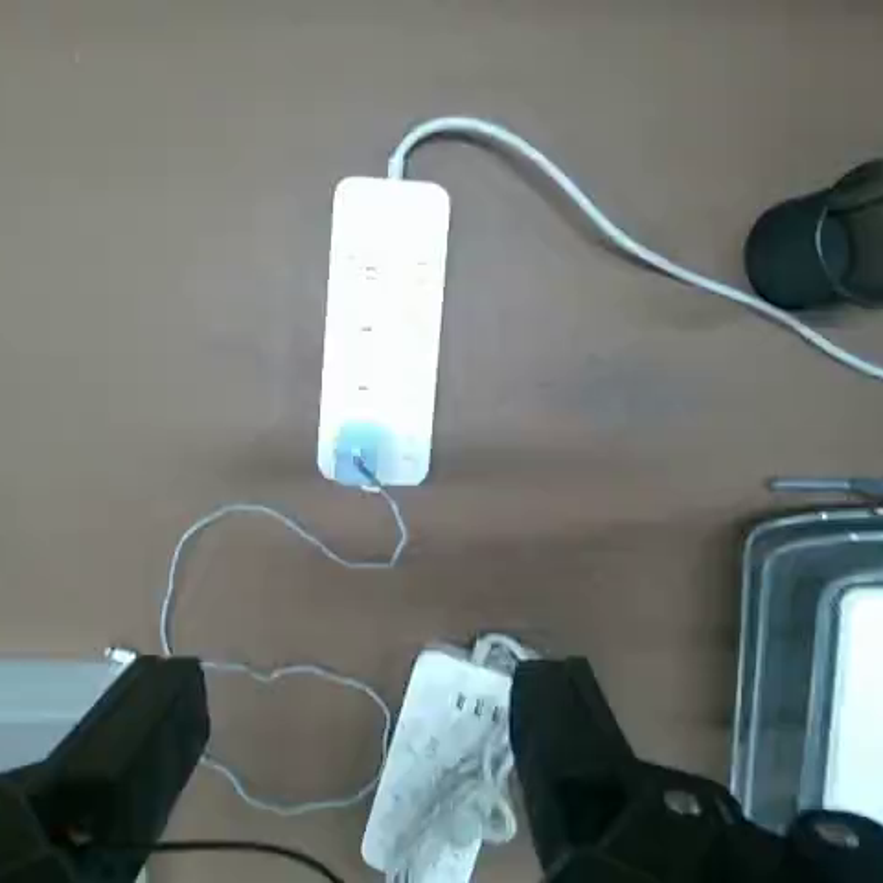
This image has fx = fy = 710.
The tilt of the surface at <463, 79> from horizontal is 0 degrees.
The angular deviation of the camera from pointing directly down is 9 degrees.
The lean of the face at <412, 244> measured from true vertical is 89 degrees.
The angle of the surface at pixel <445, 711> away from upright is 81 degrees.
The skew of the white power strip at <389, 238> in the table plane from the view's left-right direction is 85 degrees.
